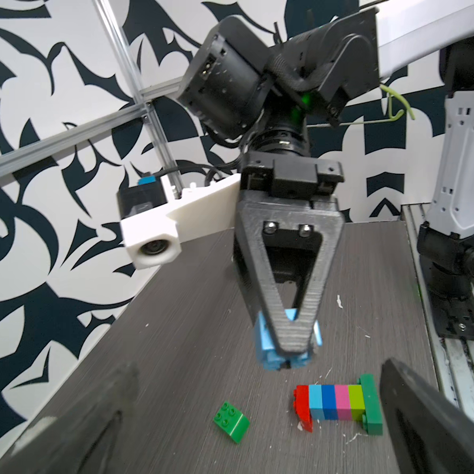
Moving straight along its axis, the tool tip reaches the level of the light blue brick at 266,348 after 31 millimeters.
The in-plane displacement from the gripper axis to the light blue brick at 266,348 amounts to 5 millimeters right and 22 millimeters down.
